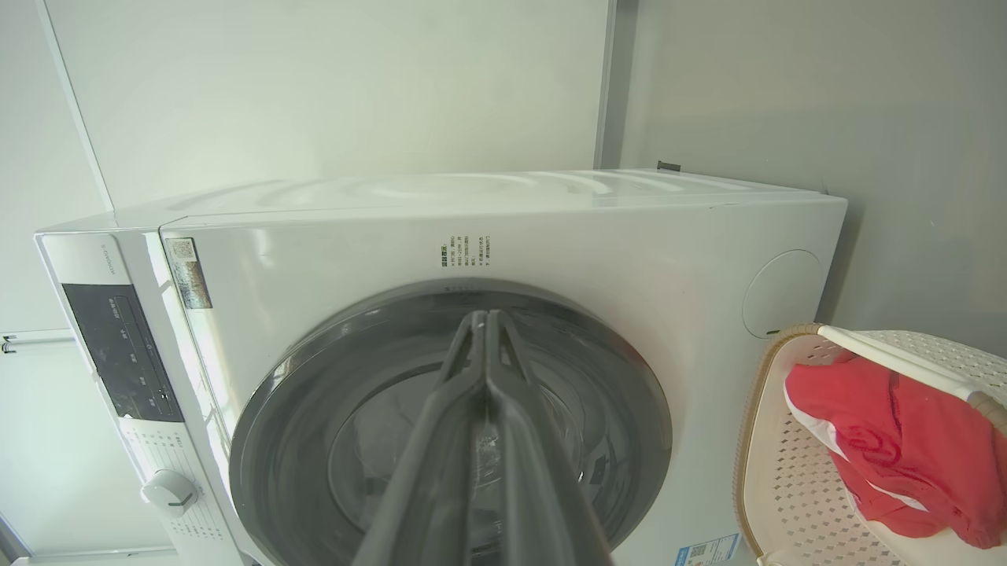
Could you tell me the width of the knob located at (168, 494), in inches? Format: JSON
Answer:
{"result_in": 2.4}
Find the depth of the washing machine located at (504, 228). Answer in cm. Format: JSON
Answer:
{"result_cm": 38.9}
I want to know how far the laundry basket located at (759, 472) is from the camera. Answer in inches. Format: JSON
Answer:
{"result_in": 18.1}
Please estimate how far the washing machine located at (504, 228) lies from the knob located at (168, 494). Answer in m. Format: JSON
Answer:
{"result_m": 0.530}
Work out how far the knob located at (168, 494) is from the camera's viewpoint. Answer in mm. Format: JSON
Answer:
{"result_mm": 464}
